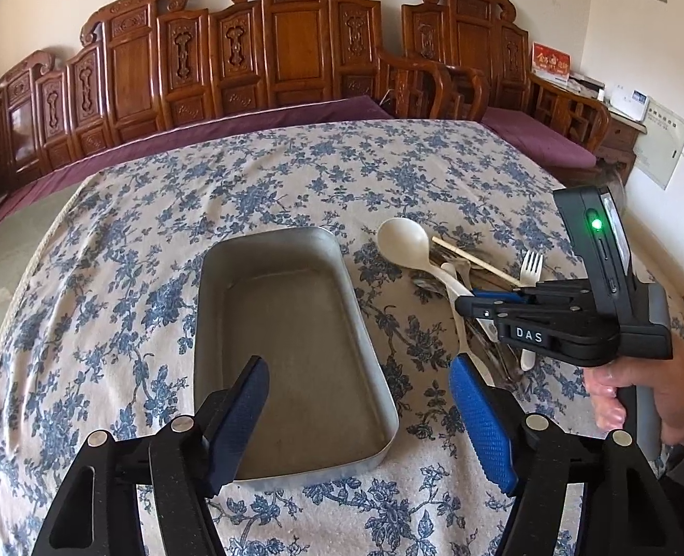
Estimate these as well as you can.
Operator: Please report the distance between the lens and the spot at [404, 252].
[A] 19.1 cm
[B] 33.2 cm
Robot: [B] 33.2 cm
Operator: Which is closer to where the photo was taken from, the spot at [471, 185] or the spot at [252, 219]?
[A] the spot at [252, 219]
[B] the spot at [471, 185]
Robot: [A] the spot at [252, 219]
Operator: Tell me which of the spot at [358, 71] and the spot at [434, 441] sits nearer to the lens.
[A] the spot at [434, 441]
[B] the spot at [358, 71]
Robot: [A] the spot at [434, 441]
